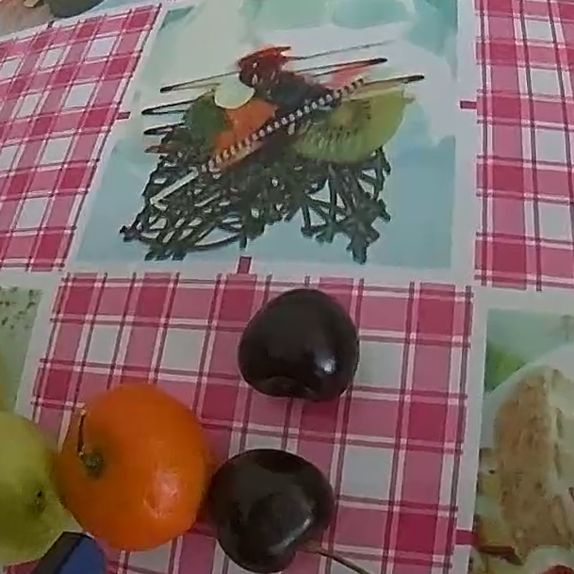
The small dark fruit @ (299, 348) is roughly 2.6 cm across.
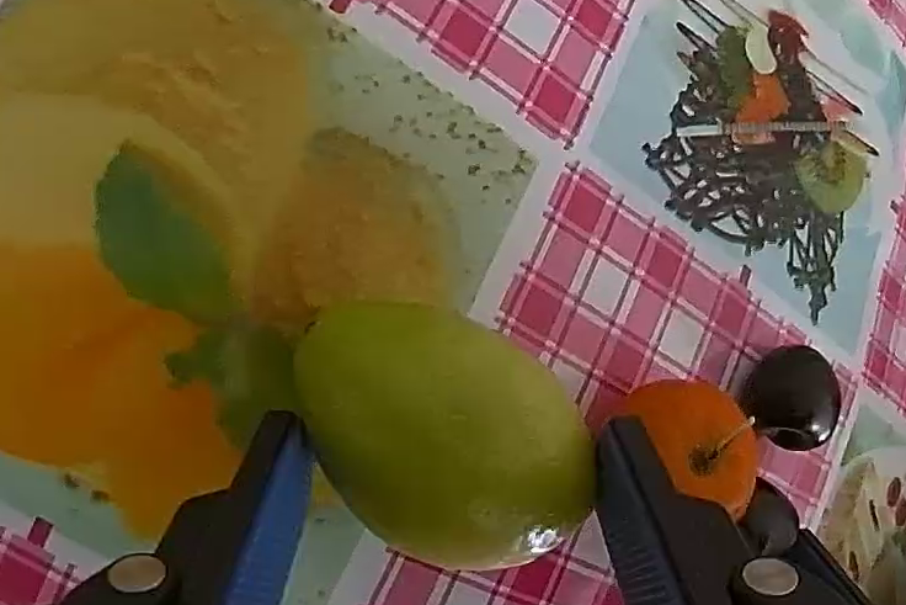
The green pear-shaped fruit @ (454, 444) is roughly 3.6 cm across.
